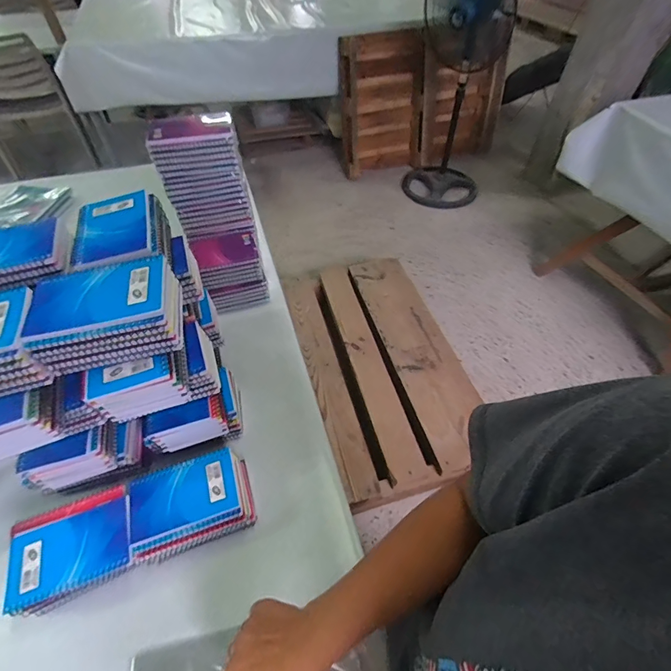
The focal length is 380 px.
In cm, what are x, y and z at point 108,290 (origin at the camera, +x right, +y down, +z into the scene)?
(-23.3, -4.6, 38.7)

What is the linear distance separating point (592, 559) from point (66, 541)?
541 millimetres

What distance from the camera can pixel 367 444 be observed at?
3.996 ft

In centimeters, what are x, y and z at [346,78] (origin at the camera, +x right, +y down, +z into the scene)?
(6.7, -157.3, 231.0)

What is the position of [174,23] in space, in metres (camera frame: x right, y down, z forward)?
(-0.890, -1.730, 2.092)

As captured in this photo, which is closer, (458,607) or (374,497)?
(458,607)

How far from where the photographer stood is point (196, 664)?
1.369ft

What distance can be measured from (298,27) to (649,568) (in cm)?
266.2

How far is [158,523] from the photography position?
45.7 cm

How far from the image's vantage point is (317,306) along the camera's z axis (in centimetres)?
160.3

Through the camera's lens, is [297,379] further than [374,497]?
No

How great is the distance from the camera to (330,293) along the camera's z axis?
1692 mm

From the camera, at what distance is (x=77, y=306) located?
0.378m

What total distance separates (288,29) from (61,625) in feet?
8.709

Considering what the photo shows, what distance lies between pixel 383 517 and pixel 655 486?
122.1cm

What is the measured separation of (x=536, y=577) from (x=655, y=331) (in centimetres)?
172.6

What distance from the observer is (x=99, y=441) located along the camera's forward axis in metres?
0.479

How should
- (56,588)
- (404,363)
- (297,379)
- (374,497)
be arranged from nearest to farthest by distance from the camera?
(56,588) < (297,379) < (374,497) < (404,363)

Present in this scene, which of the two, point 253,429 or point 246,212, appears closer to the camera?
point 253,429

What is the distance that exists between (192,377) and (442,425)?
0.994 metres

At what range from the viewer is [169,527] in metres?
0.455

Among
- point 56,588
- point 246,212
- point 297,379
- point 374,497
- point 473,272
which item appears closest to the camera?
point 56,588

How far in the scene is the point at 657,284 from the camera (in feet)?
5.206
